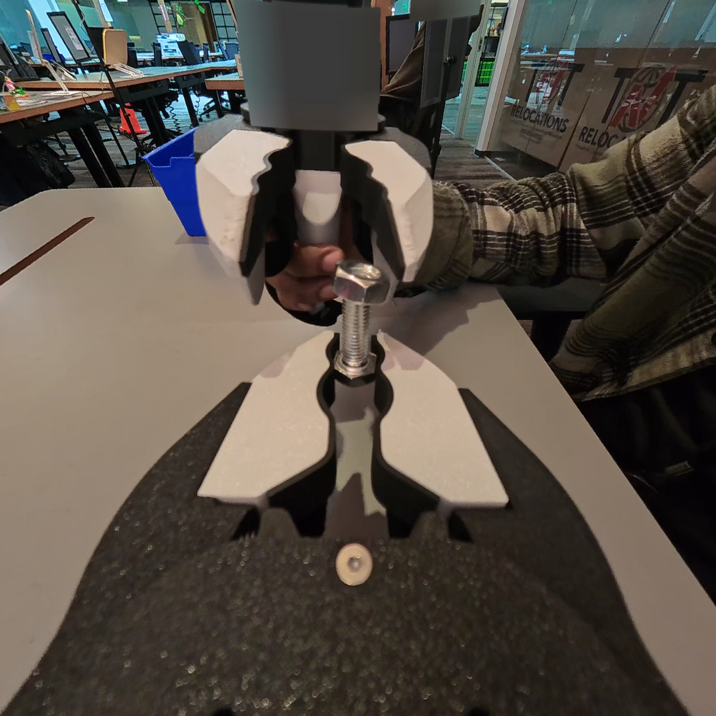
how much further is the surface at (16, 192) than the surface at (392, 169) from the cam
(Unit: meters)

About 1.9 m.

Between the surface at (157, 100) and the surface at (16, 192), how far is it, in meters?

About 1.9 m.

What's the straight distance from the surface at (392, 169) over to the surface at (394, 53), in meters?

Roughly 3.1 m in a straight line.

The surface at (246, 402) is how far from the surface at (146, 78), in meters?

That's roughly 3.7 m.

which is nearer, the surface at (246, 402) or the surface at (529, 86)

The nearer one is the surface at (246, 402).

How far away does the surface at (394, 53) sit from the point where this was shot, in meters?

I'd say 2.3 m.

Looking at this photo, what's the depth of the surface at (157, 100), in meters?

Somewhere near 3.1 m.

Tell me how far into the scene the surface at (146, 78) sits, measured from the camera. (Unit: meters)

2.5 m from the camera.

